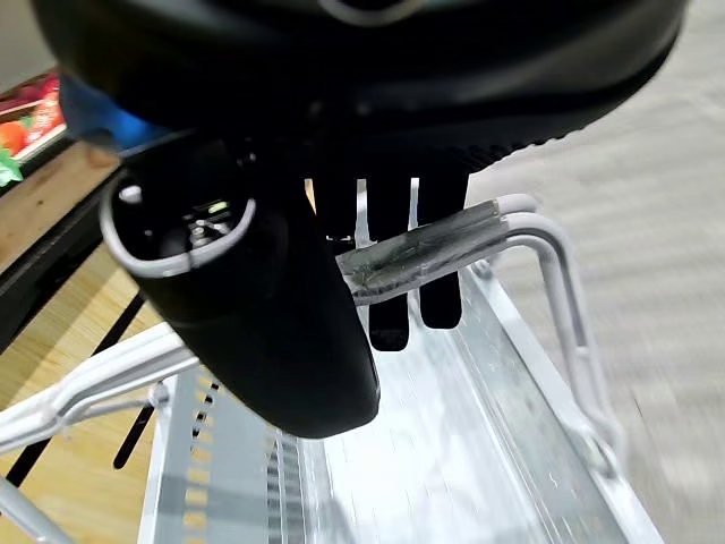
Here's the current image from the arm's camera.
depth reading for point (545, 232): 0.103 m.
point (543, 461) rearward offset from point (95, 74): 0.211 m.
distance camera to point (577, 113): 0.065 m.
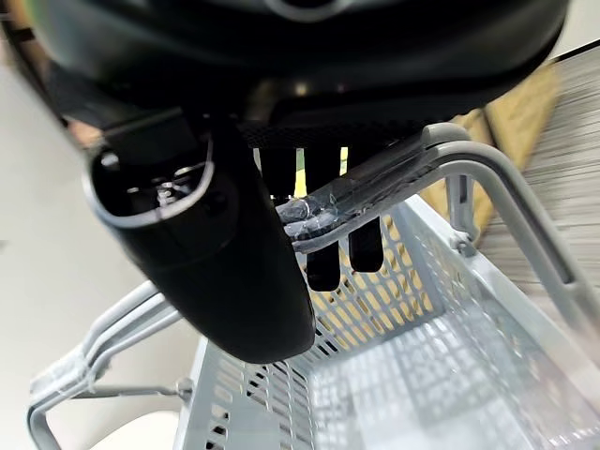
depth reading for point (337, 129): 0.065 m.
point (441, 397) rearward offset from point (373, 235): 0.224 m.
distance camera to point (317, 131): 0.064 m.
